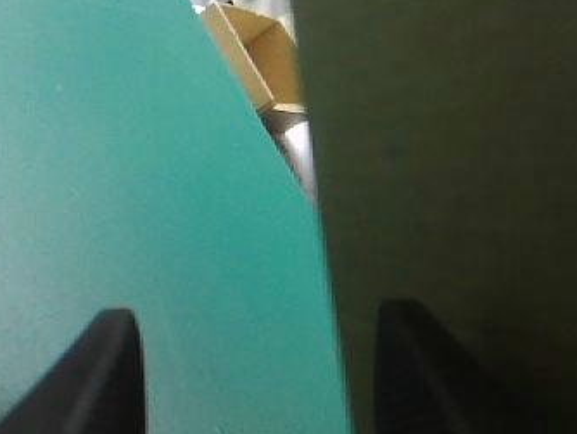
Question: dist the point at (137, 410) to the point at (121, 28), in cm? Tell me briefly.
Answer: Just about 37.5 centimetres.

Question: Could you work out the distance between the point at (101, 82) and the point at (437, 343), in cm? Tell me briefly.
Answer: Looks like 33.2 centimetres.

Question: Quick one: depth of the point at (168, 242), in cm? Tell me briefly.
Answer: I'd say 37.7 centimetres.

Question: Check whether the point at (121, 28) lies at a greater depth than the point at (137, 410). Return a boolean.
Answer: True

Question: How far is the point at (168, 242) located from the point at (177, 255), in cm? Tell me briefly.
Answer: They're about 0.7 centimetres apart.

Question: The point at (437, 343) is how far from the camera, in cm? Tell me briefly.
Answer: Close to 10.4 centimetres.

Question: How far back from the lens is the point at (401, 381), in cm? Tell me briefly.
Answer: Roughly 10.4 centimetres.

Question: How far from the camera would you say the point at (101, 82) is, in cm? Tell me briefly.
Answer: Around 40.8 centimetres.

